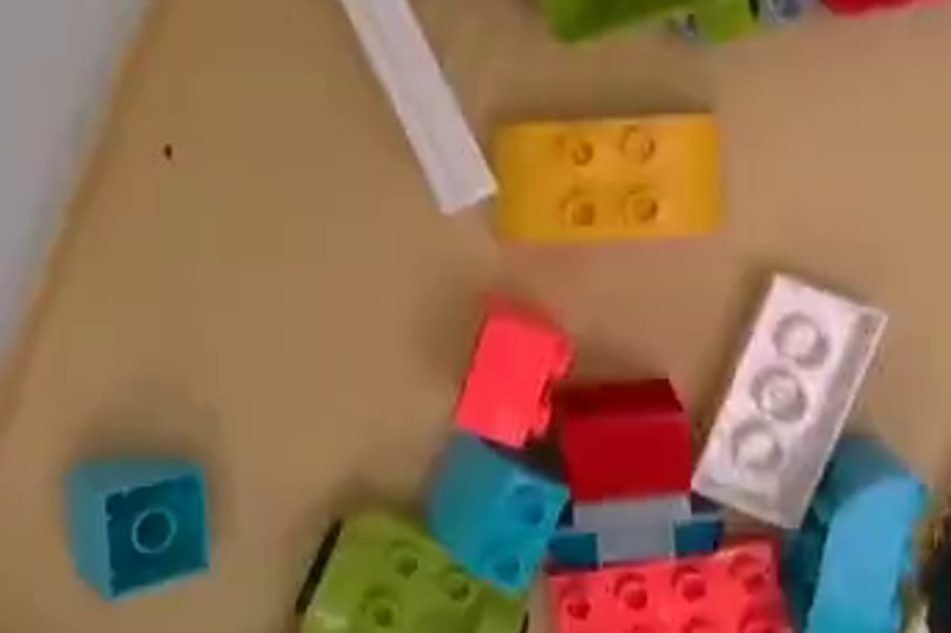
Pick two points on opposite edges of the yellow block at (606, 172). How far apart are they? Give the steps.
Physical span ≈ 3.2 cm
Endpoints: (605, 119), (609, 237)
Apparent span = √((609 - 605)² + (237 - 119)²) = 118 px
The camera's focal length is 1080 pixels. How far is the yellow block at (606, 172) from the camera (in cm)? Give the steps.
Depth = focal length · physical span / apparent span = 1080 · 3.2 / 118 = 29.3 cm
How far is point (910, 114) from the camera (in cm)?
29.5
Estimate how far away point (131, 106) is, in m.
0.32
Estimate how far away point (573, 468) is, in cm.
28.7
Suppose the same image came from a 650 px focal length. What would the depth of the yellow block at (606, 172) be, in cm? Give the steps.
Depth = focal length · physical span / apparent span = 650 · 3.2 / 118 = 17.6 cm
